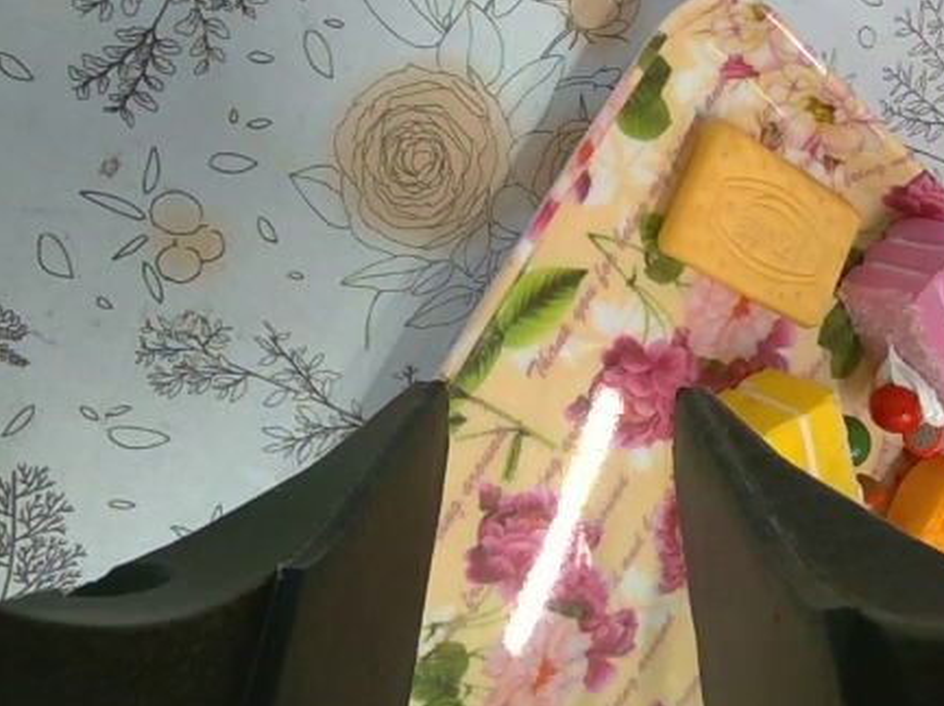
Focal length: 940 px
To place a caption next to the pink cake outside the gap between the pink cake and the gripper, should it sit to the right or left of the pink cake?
right

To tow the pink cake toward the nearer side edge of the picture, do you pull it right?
yes

